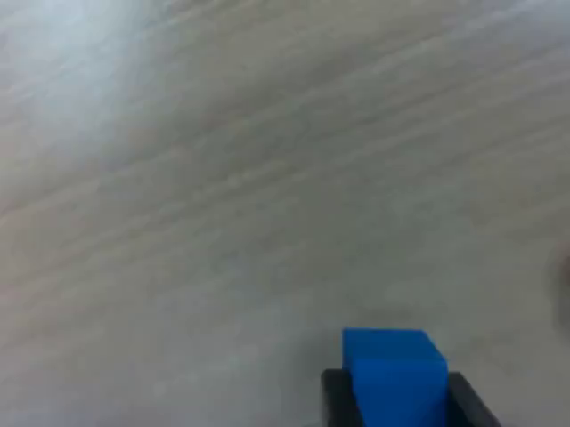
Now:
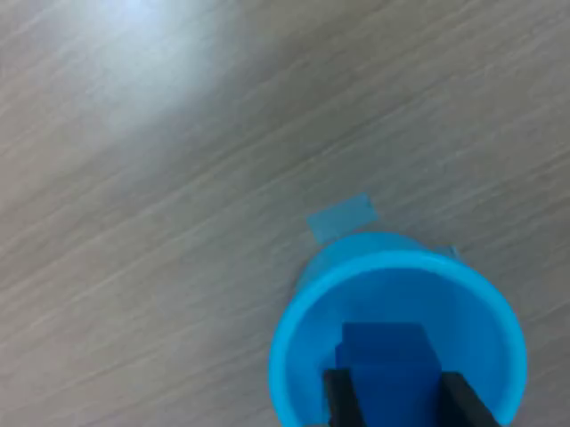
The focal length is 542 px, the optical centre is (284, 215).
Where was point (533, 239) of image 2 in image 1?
out of view
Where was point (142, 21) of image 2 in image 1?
out of view
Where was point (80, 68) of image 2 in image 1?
out of view
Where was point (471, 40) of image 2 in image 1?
[137, 268]
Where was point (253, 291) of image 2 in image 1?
out of view
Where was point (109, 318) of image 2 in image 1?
out of view
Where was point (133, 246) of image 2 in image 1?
out of view
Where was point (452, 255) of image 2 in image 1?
out of view
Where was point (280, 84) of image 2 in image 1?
out of view
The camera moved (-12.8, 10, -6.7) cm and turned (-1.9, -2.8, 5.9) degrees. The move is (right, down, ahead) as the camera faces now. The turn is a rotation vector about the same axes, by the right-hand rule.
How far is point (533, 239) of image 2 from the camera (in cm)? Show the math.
In image 1: out of view, so can't triangulate
Estimated depth: about 27.7 cm
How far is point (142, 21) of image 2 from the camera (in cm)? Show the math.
In image 1: out of view, so can't triangulate
Estimated depth: about 26.2 cm
